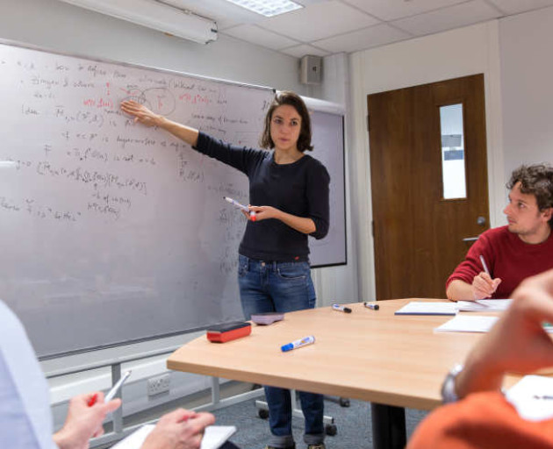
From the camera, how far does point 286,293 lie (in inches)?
88.0

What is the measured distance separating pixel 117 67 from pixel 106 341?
1200 mm

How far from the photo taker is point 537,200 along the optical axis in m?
1.99

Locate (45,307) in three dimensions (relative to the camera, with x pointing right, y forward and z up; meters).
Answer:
(-0.92, 2.21, -0.33)

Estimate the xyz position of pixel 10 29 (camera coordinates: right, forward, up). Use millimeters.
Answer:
(-1319, 2742, 967)

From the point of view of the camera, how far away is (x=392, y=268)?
4375 mm

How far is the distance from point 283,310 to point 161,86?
1.20 meters

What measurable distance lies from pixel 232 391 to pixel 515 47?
2990 mm

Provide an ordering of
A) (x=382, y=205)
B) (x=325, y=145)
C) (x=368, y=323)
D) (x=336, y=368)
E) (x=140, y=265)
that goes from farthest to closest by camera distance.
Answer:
(x=382, y=205), (x=325, y=145), (x=140, y=265), (x=368, y=323), (x=336, y=368)

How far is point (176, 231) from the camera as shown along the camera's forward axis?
2.63 metres

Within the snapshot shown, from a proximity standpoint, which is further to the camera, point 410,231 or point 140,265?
point 410,231

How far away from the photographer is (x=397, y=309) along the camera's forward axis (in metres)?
1.86

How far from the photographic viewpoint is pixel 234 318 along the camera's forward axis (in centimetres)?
288

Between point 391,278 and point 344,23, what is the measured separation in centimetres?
195

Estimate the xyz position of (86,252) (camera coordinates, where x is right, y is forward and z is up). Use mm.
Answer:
(-796, 2320, -116)

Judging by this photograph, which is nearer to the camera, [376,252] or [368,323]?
[368,323]

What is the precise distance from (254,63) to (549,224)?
2.72 metres

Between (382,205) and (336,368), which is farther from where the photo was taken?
(382,205)

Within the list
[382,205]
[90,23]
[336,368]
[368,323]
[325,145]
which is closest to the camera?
[336,368]

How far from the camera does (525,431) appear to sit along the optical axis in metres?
0.32

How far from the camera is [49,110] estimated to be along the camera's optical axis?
2.24 m

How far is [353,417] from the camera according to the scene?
3002 mm

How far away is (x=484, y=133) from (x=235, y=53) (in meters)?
1.87
